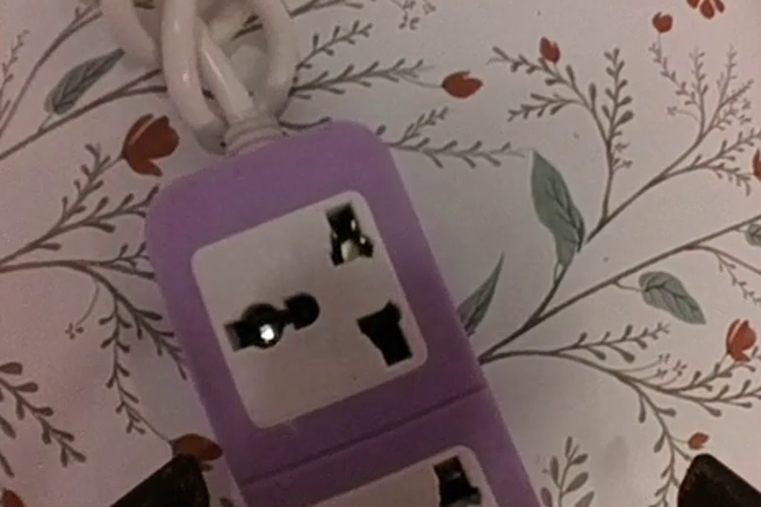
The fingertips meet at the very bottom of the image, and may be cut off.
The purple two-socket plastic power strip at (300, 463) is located 27 millimeters from the end effector's fingertips.
